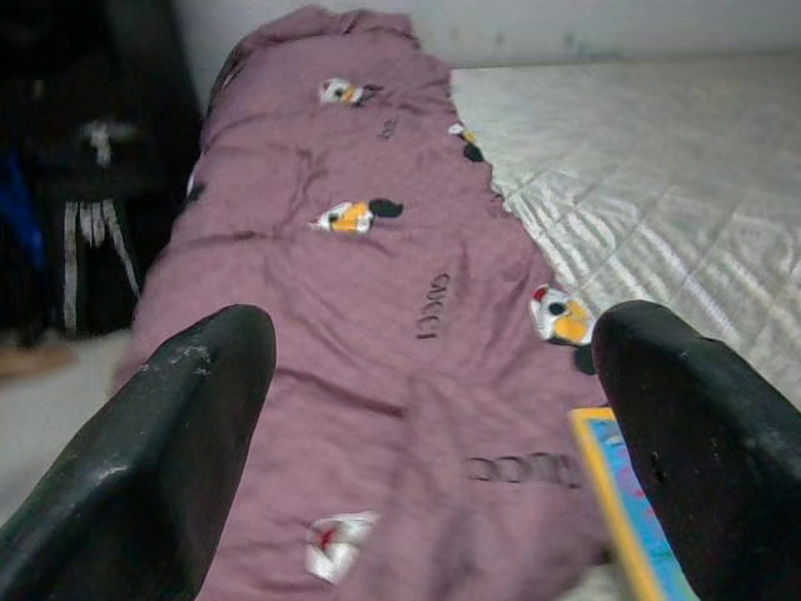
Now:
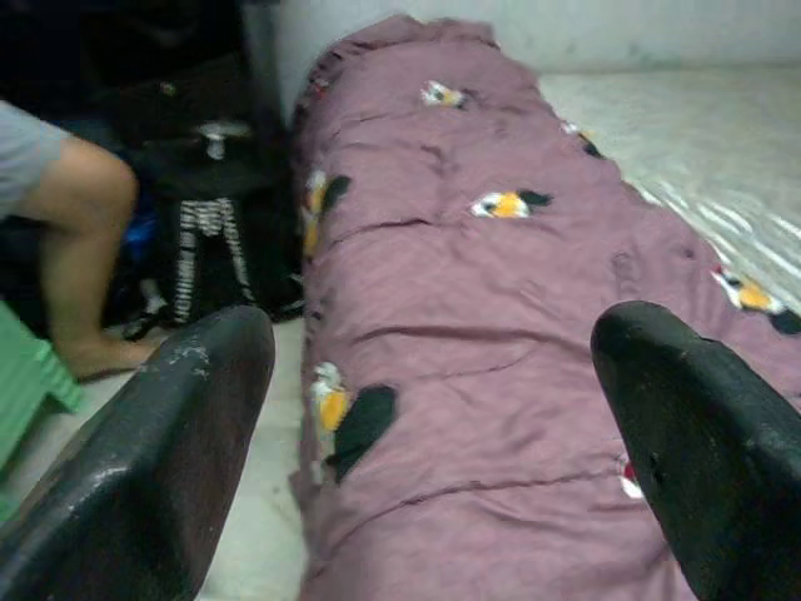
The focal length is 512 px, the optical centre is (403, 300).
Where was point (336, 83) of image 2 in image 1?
[234, 79]
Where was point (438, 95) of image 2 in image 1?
[338, 92]
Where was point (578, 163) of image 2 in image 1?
[450, 168]
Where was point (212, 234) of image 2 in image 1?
[95, 239]
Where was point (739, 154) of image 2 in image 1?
[639, 157]
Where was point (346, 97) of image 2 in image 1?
[235, 95]
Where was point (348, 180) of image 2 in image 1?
[203, 188]
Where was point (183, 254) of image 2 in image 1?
[67, 259]
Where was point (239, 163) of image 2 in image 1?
[127, 164]
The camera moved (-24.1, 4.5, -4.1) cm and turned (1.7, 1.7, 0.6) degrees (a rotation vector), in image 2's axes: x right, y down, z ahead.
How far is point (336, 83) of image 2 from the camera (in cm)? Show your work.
Match in image 1: (234, 79)
Lens distortion: small
Without the rotation = (234, 79) rotated by (-1.7, -1.7, -0.6) degrees = (217, 96)
Parallax in x = 217 − 336 = -119 px
Pixels from centre = 217 − 403 = -186 px
Depth = (focal length × move right − pixels from centre × move ahead) ÷ parallax = (512 × (-24.1) − (-186) × (-4.1)) ÷ (-119) = (-12339.2 − 762.6) ÷ (-119) = -13101.8 ÷ (-119) = 110.1 cm
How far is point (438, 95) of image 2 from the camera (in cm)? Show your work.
Match in image 1: (338, 92)
Lens distortion: small
Without the rotation = (338, 92) rotated by (-1.7, -1.7, -0.6) degrees = (321, 109)
Parallax in x = 321 − 438 = -117 px
Pixels from centre = 321 − 403 = -82 px
Depth = (focal length × move right − pixels from centre × move ahead) ÷ parallax = (512 × (-24.1) − (-82) × (-4.1)) ÷ (-117) = (-12339.2 − 336.2) ÷ (-117) = -12675.4 ÷ (-117) = 108.3 cm
